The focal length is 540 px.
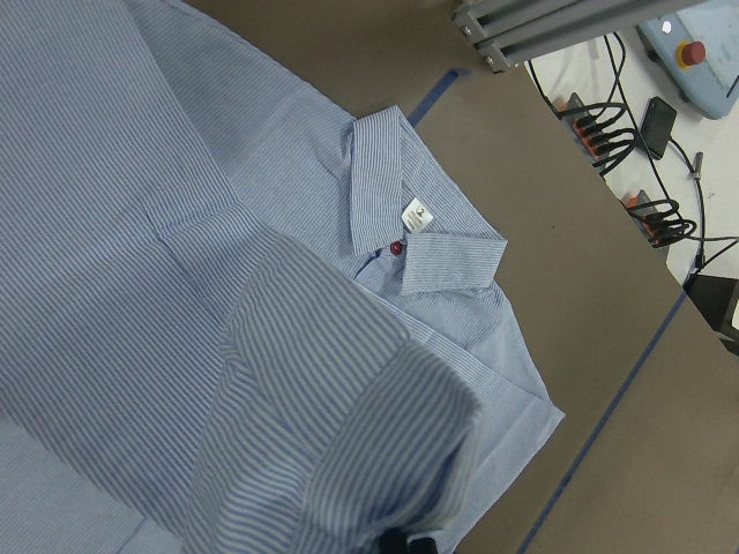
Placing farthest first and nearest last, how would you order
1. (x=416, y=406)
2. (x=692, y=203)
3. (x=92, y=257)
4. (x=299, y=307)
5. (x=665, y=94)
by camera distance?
1. (x=692, y=203)
2. (x=665, y=94)
3. (x=92, y=257)
4. (x=299, y=307)
5. (x=416, y=406)

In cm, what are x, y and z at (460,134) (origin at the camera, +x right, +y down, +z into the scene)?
(7.9, -12.8, 47.3)

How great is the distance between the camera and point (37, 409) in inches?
13.66

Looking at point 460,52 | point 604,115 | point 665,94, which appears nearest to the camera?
point 460,52

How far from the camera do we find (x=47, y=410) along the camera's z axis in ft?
1.146

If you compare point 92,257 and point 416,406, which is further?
point 92,257

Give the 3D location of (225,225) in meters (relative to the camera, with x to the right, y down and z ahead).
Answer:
(-0.102, -0.039, 0.381)

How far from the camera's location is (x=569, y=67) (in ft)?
2.092

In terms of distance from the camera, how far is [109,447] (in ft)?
1.214

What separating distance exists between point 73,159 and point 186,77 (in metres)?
0.092

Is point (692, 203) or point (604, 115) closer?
point (604, 115)

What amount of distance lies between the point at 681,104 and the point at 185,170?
0.702 metres

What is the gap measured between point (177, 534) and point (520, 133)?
445 millimetres

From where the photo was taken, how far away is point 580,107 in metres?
0.613

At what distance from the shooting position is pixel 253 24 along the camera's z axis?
0.384 metres

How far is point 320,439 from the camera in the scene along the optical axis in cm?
18.1

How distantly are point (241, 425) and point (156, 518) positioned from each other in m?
0.252

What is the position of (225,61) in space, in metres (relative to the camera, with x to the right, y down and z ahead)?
(-0.101, -0.154, 0.377)

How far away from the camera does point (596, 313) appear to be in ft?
1.902

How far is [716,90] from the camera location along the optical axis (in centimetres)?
73.2

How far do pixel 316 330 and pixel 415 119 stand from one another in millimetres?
303

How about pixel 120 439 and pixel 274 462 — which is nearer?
pixel 274 462

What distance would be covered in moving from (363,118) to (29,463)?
0.340 metres
